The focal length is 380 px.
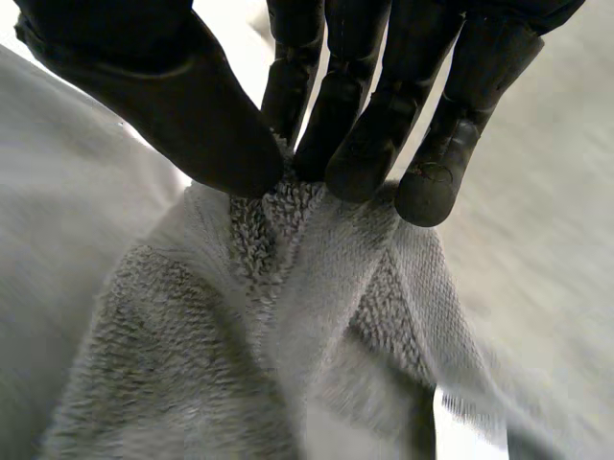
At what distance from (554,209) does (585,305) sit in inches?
5.44

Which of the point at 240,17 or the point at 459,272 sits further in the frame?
the point at 240,17

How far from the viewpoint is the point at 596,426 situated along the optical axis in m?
0.50

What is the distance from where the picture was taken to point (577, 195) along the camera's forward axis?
1.724 feet

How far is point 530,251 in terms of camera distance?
1.821ft

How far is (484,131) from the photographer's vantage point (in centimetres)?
60.1

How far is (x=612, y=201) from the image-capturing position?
502 millimetres

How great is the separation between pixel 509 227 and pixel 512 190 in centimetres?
5.7

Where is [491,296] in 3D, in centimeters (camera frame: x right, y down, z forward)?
(29.1, 10.8, 58.1)

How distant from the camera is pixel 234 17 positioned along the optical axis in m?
0.84

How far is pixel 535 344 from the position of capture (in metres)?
0.54

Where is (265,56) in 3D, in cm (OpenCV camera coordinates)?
(-8.5, -37.7, 83.1)

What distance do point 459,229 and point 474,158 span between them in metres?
0.12

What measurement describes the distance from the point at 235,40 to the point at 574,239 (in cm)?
69.7

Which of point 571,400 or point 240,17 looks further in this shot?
point 240,17

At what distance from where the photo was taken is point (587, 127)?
0.52 meters
